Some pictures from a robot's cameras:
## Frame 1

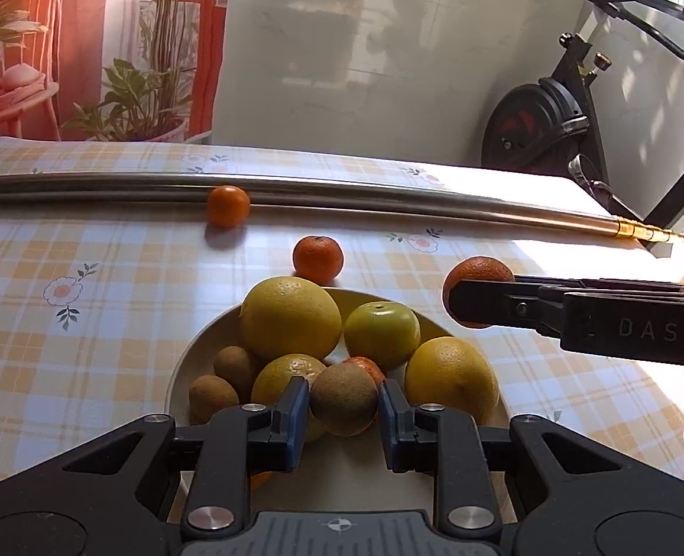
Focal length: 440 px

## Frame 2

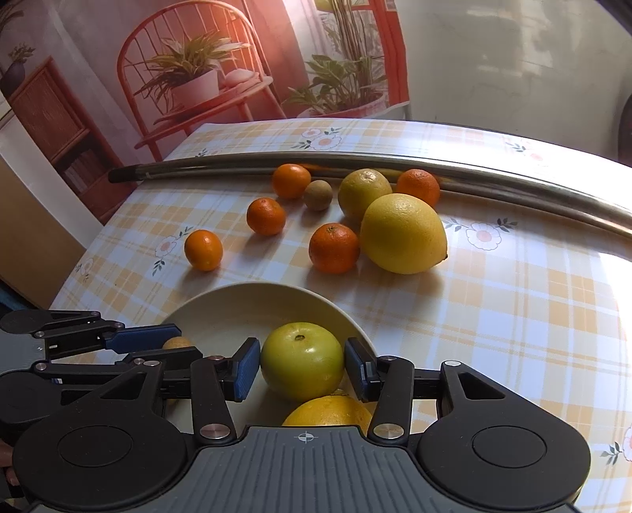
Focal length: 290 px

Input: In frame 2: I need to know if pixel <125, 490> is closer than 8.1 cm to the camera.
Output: yep
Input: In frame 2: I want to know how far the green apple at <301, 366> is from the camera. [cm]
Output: I'd say 13.5 cm.
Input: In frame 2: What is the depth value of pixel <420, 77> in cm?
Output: It's roughly 95.8 cm from the lens.
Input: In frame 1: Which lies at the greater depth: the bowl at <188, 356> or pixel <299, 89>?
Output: Probably pixel <299, 89>.
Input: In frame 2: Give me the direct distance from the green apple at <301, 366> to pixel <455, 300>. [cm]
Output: 12.2 cm or so.
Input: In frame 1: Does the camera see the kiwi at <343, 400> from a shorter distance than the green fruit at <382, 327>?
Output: yep
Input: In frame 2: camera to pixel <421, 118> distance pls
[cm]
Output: Around 111.9 cm.
